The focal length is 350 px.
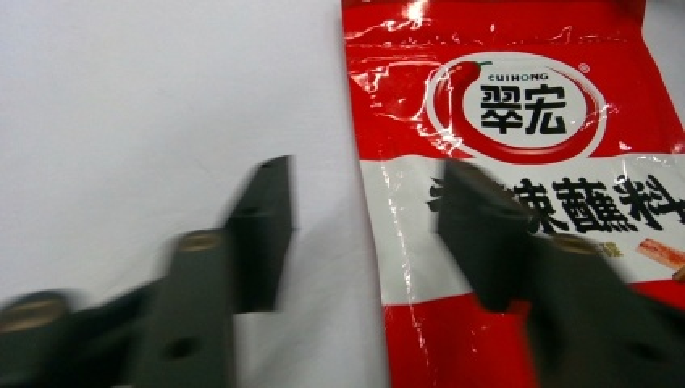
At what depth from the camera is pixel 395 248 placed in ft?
0.449

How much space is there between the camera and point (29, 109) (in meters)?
0.153

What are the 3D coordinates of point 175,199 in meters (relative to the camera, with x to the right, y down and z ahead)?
(-0.067, 0.002, 0.139)

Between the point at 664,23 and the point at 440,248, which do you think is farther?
the point at 664,23

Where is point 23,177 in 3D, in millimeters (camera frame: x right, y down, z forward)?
(-127, -7, 138)

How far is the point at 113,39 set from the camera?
6.88 inches

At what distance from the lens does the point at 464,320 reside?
0.110m

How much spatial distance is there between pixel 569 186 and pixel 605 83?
64 mm

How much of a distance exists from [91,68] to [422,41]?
16.2 cm

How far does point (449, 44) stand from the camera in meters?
0.177

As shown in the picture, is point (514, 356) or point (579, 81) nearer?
point (514, 356)

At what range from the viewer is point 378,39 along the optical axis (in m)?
0.178

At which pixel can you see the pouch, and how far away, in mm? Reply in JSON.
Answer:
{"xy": [516, 146], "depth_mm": 157}

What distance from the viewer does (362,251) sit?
0.136 metres

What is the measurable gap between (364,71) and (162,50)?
0.332 feet

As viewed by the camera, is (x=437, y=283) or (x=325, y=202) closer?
(x=437, y=283)

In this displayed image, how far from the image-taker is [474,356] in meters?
0.115

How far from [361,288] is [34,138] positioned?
0.150 metres
